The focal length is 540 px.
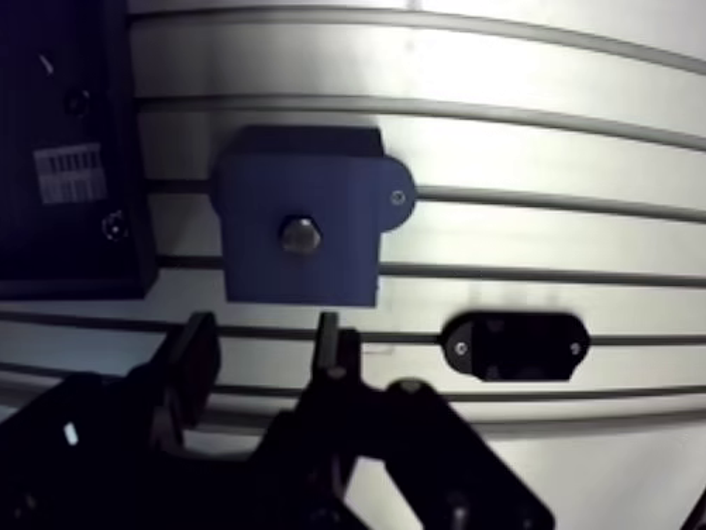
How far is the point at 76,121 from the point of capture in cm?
28.3

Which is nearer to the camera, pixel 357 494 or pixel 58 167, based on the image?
pixel 58 167

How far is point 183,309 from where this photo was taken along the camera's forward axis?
1.131 ft

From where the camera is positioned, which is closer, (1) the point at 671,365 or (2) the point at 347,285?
(2) the point at 347,285

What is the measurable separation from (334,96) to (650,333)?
0.901 feet

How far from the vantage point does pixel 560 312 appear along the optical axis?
343 millimetres

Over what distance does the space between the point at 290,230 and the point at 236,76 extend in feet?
0.340

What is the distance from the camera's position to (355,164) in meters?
0.232

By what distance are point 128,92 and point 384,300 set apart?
0.659ft

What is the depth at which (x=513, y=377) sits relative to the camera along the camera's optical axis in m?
0.322

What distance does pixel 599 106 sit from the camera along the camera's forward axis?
283 mm

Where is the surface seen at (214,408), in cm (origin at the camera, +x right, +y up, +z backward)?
(-10.3, -10.6, -38.3)

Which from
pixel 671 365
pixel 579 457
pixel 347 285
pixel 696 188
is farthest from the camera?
pixel 579 457

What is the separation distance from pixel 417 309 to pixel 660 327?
184 mm

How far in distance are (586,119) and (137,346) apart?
0.333m

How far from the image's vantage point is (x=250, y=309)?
0.346 meters

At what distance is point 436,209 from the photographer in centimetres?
31.4

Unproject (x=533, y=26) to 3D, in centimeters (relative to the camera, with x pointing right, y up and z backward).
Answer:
(10.0, 13.5, -27.0)

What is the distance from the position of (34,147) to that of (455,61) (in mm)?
257

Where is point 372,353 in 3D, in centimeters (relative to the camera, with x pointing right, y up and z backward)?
(1.3, -5.9, -35.8)

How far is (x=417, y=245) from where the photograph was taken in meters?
0.324

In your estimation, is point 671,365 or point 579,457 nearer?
point 671,365

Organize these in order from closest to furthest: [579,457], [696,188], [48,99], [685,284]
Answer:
[48,99]
[696,188]
[685,284]
[579,457]
